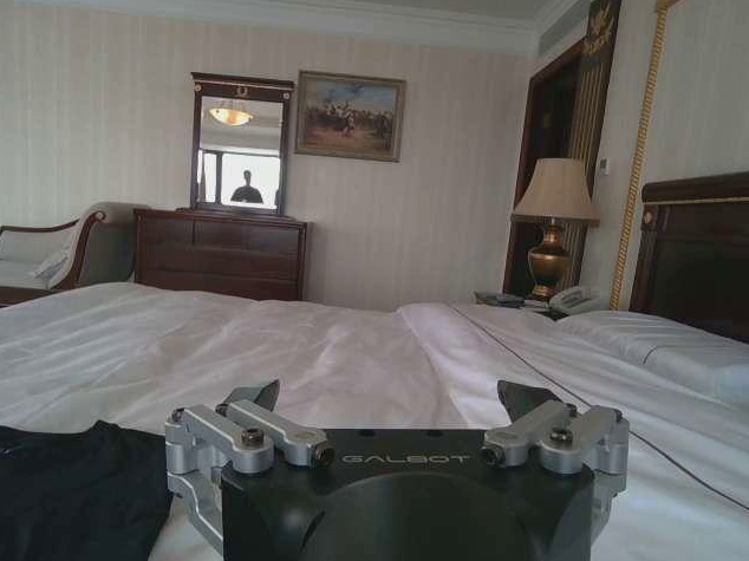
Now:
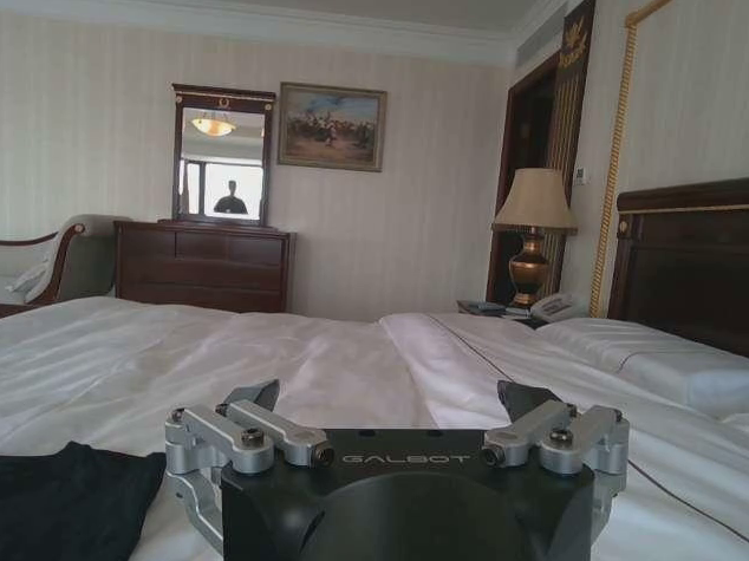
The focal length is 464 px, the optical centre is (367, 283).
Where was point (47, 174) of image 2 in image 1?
[69, 162]
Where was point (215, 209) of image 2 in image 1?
[232, 198]
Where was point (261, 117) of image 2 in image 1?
[279, 106]
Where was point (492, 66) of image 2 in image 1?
[513, 55]
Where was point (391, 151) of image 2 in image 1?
[409, 141]
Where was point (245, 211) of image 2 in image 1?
[261, 201]
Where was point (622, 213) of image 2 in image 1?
[647, 204]
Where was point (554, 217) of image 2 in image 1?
[576, 208]
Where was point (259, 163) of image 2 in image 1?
[275, 153]
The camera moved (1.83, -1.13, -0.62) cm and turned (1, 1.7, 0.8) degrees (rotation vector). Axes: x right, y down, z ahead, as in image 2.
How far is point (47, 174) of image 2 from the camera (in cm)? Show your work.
Same point in image 1: (69, 162)
Lens distortion: small
Corrected for the turn = (69, 162) rotated by (-1, -1.7, -0.8) degrees = (49, 173)
Parallax in x = 49 - 47 = 2 px, too small to triangulate
Estimated depth: about 343.2 cm
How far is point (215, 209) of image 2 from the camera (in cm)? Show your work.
Same point in image 1: (232, 198)
Lens distortion: small
Corrected for the turn = (232, 198) rotated by (-1, -1.7, -0.8) degrees = (216, 208)
Parallax in x = 216 - 215 = 1 px, too small to triangulate
Estimated depth: about 352.6 cm
